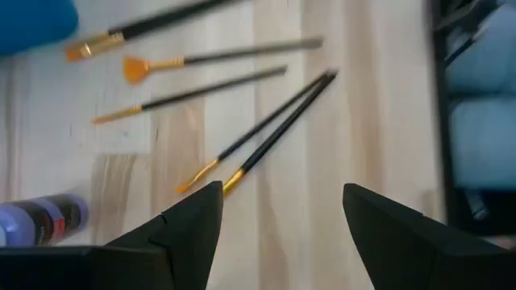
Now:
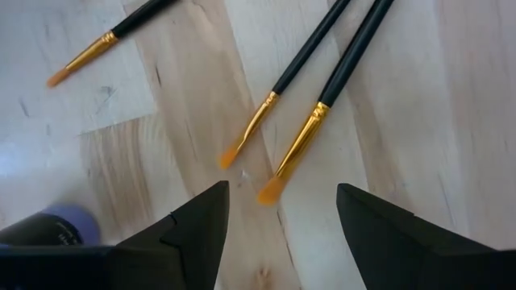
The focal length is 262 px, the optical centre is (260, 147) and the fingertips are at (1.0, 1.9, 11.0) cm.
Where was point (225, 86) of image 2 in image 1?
[192, 149]
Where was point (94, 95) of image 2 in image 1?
[116, 135]
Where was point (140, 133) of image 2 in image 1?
[135, 163]
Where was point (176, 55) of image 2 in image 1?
[170, 126]
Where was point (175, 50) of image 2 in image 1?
[170, 124]
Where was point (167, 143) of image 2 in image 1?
[148, 173]
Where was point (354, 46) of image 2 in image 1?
[264, 145]
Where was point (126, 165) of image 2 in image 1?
[119, 179]
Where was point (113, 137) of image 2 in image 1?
[117, 161]
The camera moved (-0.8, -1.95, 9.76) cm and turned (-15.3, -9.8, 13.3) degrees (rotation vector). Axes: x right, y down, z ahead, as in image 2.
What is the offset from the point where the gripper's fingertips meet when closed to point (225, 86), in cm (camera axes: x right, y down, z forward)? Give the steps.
In image 1: (192, 149)
Lens distortion: small
Without the rotation = (192, 149) rotated by (15.3, 9.8, -13.3) degrees = (231, 90)
Shift in x = 231 - 225 = 6 px, too small to triangulate
Depth ≈ 11.9 cm
Right of the camera = (x - centre x) * depth / focal length = (225 - 260) * 11.9 / 262 = -1.6 cm
Down from the camera = (y - centre y) * depth / focal length = (86 - 147) * 11.9 / 262 = -2.8 cm
Offset = (right, down, depth) - fingertips = (-1.6, -2.8, 11.9) - (1.0, 1.9, 11.0) = (-2.6, -4.7, 0.9) cm
If I closed now, would that point be between the fingertips? no
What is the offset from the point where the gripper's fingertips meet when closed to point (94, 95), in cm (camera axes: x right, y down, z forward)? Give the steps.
In image 1: (116, 135)
Lens distortion: small
Without the rotation = (116, 135) rotated by (15.3, 9.8, -13.3) degrees = (159, 94)
Shift in x = 159 - 94 = 65 px
Pixels from centre = 159 - 260 = -101 px
Depth = (focal length * move right - pixels from centre * move ahead) / shift = (262 * (-0.8) - (-101) * 9.76) / 65 = (-209.6 - (-985.76)) / 65 = 776.16 / 65 = 11.9 cm
Right of the camera = (x - centre x) * depth / focal length = (94 - 260) * 11.9 / 262 = -7.5 cm
Down from the camera = (y - centre y) * depth / focal length = (95 - 147) * 11.9 / 262 = -2.4 cm
Offset = (right, down, depth) - fingertips = (-7.5, -2.4, 11.9) - (1.0, 1.9, 11.0) = (-8.5, -4.3, 0.9) cm
If I closed now, would that point be between the fingertips? no
